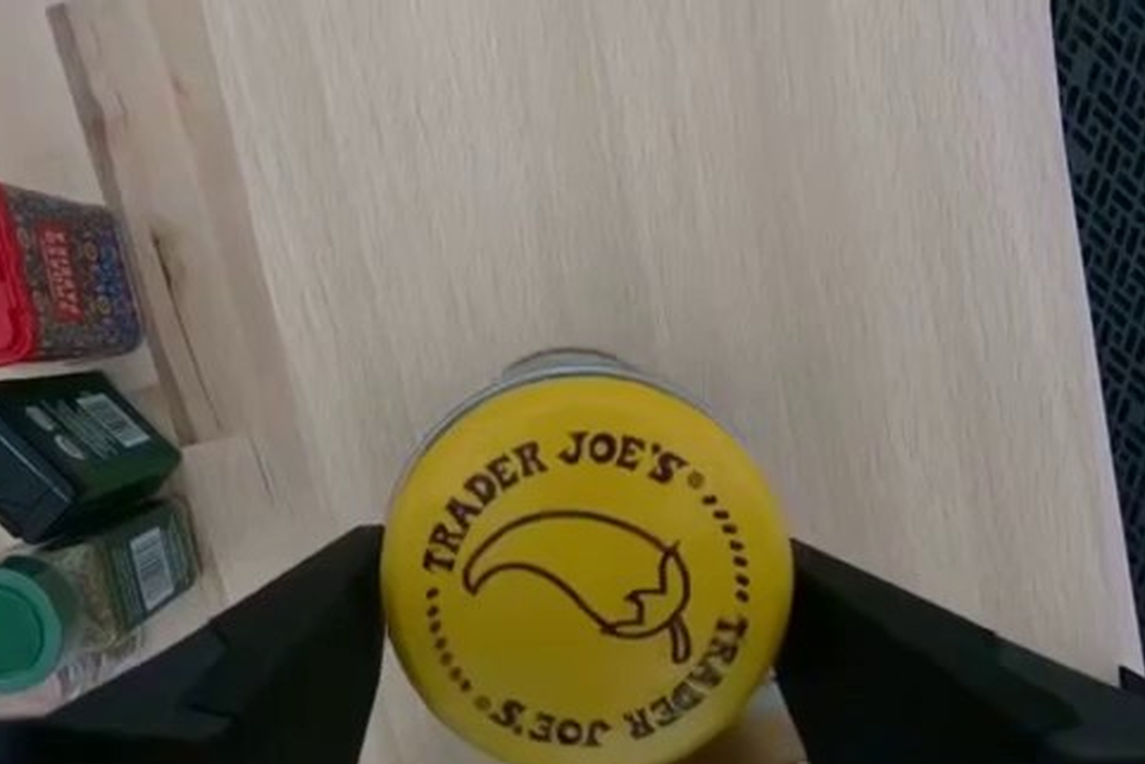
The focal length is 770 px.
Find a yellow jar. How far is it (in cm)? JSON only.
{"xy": [584, 562], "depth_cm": 8.5}
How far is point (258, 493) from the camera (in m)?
0.355
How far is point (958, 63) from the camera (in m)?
0.181
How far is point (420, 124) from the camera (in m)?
0.187
